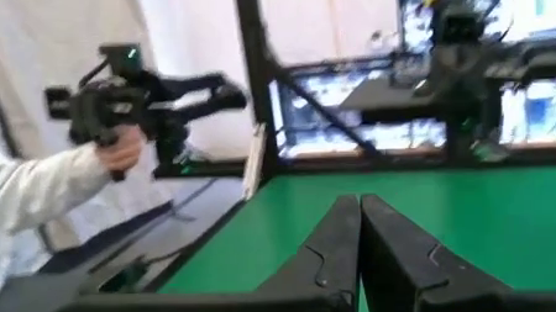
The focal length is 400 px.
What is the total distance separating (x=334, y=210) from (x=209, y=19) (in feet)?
9.295

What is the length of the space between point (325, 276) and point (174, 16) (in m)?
2.925

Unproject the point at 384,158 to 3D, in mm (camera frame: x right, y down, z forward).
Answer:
(204, 5, 745)

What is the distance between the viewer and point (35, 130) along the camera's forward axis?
2090 mm

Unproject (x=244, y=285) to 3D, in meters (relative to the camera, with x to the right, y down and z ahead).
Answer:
(-0.035, 0.140, 0.444)

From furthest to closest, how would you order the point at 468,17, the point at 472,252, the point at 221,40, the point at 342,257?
1. the point at 221,40
2. the point at 468,17
3. the point at 472,252
4. the point at 342,257

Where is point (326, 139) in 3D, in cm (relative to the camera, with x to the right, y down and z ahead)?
(10.5, -3.4, 83.9)

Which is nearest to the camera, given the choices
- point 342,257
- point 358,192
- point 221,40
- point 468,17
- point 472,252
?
point 342,257

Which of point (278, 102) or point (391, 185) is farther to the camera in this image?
point (278, 102)

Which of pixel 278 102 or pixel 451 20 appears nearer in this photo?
pixel 451 20

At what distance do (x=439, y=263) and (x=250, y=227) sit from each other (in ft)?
1.737

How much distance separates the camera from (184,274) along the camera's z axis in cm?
48.6

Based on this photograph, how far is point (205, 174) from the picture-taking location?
0.866 meters

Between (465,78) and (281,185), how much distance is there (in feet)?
1.216

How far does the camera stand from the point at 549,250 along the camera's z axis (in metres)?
0.402

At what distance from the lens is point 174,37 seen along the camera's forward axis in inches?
109.49

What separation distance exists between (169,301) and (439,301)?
1.38 inches

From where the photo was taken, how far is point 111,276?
438 mm

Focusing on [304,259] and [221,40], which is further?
[221,40]

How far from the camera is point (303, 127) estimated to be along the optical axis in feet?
2.772

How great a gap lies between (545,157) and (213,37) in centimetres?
243.7

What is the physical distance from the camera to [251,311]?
0.118 ft

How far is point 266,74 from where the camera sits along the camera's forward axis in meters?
0.821
